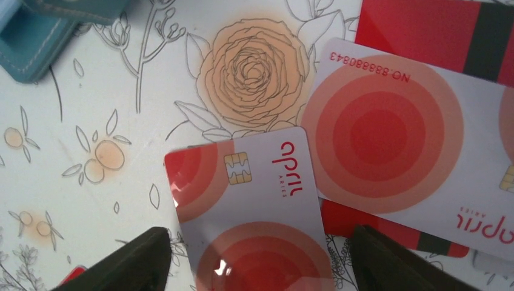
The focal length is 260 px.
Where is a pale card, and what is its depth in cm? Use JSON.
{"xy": [254, 187], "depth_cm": 9.8}
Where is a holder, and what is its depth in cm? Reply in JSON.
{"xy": [36, 42], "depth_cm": 9.3}
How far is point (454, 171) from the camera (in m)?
0.089
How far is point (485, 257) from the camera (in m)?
0.092
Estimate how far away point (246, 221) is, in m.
0.100
